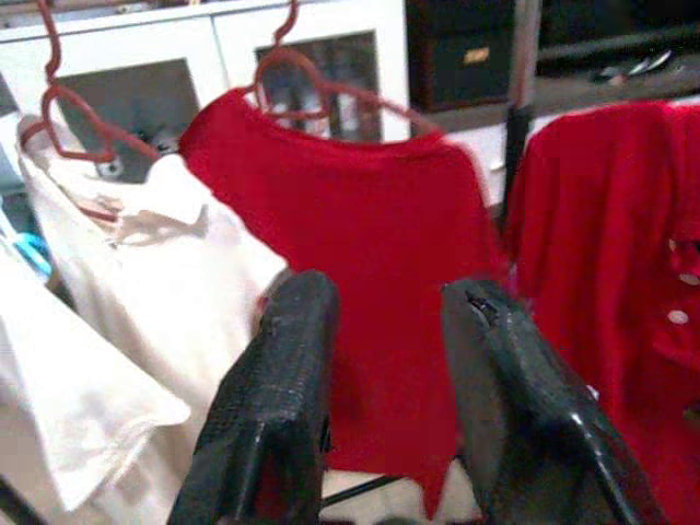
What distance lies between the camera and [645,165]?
1.214 feet

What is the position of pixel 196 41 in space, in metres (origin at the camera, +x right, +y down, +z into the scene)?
(-0.311, -0.437, 0.870)

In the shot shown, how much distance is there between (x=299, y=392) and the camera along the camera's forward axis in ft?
0.20

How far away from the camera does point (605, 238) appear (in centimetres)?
40.2

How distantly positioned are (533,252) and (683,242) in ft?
0.41

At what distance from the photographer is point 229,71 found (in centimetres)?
90.9

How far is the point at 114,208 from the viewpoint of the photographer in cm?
40.5

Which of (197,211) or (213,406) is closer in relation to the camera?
(213,406)

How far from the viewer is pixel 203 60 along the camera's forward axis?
2.920ft

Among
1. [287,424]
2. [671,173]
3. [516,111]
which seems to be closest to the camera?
[287,424]

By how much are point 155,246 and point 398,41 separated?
765 mm

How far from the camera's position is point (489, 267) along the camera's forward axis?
0.44 m

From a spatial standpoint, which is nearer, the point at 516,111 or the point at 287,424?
the point at 287,424

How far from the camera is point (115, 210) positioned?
404mm

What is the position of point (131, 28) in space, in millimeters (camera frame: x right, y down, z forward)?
(-421, -442, 835)

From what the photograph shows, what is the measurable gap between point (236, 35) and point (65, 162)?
581 mm

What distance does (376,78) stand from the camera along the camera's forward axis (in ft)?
3.31

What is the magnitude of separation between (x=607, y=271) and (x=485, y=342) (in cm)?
40.3

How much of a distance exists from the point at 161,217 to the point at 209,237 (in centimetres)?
4.3

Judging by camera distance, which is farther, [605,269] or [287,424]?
[605,269]

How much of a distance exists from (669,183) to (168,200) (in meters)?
0.41

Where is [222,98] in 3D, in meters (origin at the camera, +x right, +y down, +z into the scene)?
(-0.135, -0.168, 0.456)

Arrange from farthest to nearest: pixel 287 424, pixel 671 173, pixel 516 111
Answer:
pixel 516 111 > pixel 671 173 > pixel 287 424
